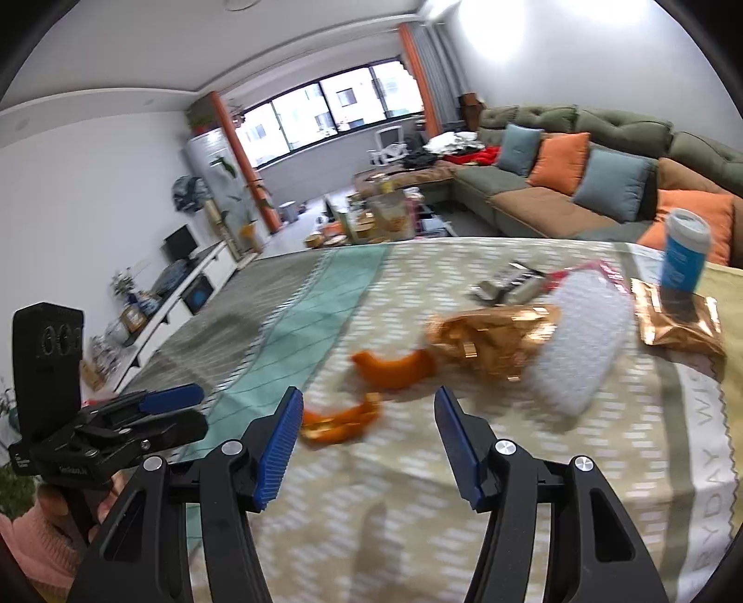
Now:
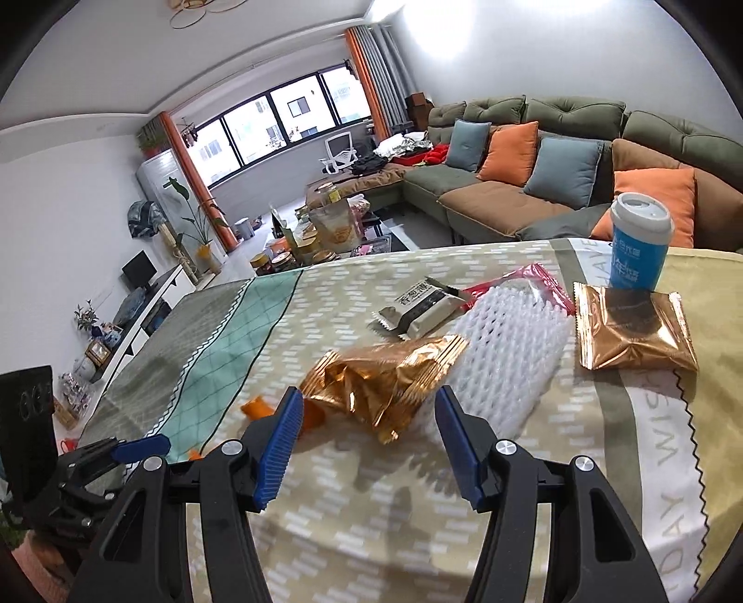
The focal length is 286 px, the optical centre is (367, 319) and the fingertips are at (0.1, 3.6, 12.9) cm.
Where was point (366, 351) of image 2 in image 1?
[476, 311]
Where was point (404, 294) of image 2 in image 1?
[496, 272]
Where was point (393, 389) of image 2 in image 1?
[509, 340]
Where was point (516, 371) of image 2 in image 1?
[596, 339]
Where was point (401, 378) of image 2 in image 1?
[518, 330]
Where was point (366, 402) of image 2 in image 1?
[483, 353]
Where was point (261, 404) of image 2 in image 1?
[368, 356]
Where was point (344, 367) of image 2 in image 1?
[460, 322]
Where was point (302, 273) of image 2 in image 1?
[389, 246]
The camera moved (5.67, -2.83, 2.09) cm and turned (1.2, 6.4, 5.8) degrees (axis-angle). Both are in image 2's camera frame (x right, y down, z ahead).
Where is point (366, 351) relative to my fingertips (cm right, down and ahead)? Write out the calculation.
In image 1: (476, 311)
Lens distortion: too large to triangulate
Depth by eye ≈ 17.7 cm
Right of the camera = (x − centre x) × depth / focal length = (366 − 367) × 17.7 / 286 = -0.1 cm
Down from the camera = (y − centre y) × depth / focal length = (351 − 319) × 17.7 / 286 = 2.0 cm
Offset = (right, down, depth) − fingertips = (-0.1, 2.0, 17.7) − (0.1, 3.6, 12.9) = (-0.2, -1.6, 4.8) cm
If I closed now, would that point be between the fingertips? no
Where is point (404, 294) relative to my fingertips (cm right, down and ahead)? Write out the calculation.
In image 1: (496, 272)
Lens distortion: too large to triangulate
Depth by eye ≈ 23.3 cm
Right of the camera = (x − centre x) × depth / focal length = (404 − 367) × 23.3 / 286 = 3.0 cm
Down from the camera = (y − centre y) × depth / focal length = (294 − 319) × 23.3 / 286 = -2.0 cm
Offset = (right, down, depth) − fingertips = (3.0, -2.0, 23.3) − (0.1, 3.6, 12.9) = (2.9, -5.6, 10.4) cm
If I closed now, would that point be between the fingertips? no
